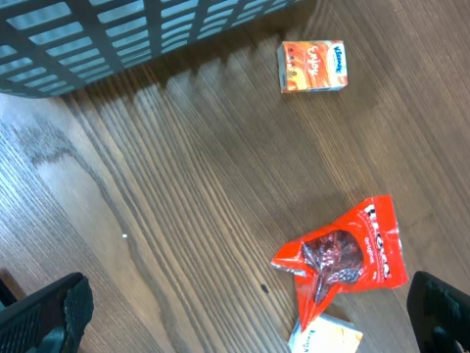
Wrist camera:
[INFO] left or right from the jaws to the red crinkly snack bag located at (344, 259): right
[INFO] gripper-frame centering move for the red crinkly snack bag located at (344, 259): right 10.3 centimetres, down 15.8 centimetres
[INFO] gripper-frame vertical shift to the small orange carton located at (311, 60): up 3.4 centimetres
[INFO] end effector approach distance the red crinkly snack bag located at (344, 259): 19.9 centimetres
